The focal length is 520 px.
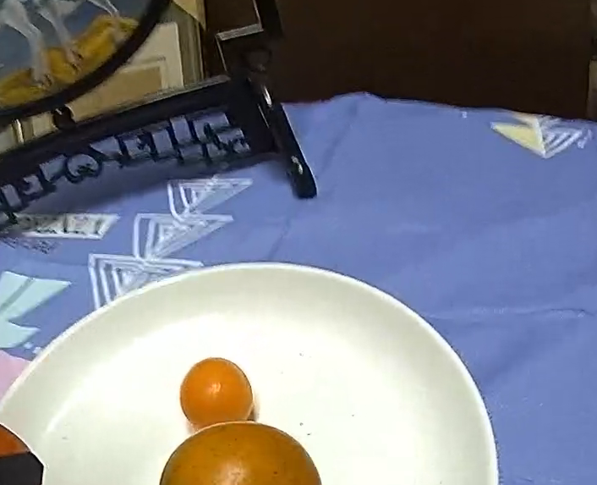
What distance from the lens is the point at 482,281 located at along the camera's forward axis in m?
0.318

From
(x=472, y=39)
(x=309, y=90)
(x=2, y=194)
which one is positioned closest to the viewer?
(x=2, y=194)

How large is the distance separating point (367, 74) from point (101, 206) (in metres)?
0.765

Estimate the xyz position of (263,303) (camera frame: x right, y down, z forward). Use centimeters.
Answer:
(-2.0, 3.5, 30.0)

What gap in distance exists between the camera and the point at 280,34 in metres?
0.430

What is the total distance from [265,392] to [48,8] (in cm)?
35.2

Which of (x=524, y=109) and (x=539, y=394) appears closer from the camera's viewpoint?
(x=539, y=394)

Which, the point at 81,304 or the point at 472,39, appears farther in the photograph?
the point at 472,39

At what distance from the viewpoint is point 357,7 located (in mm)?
1016

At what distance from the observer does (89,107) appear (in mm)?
1291

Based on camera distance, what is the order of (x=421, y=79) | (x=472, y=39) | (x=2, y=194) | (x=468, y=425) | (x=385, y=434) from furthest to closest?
(x=421, y=79) > (x=472, y=39) > (x=2, y=194) > (x=385, y=434) > (x=468, y=425)

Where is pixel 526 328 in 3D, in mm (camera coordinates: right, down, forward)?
(133, 43, 280)

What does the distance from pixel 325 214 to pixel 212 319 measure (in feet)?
0.472

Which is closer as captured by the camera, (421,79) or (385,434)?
(385,434)

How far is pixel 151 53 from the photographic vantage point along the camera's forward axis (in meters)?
1.157

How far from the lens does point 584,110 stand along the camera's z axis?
37.43 inches

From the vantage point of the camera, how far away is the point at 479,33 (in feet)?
3.131

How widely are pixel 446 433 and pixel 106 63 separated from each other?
379 millimetres

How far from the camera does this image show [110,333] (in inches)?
11.47

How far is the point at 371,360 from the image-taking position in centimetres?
26.3

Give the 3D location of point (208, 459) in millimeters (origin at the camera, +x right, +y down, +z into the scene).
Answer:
(-18, 42, 95)

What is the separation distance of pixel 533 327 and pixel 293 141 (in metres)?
0.249

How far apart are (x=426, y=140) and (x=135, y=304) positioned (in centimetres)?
32.0
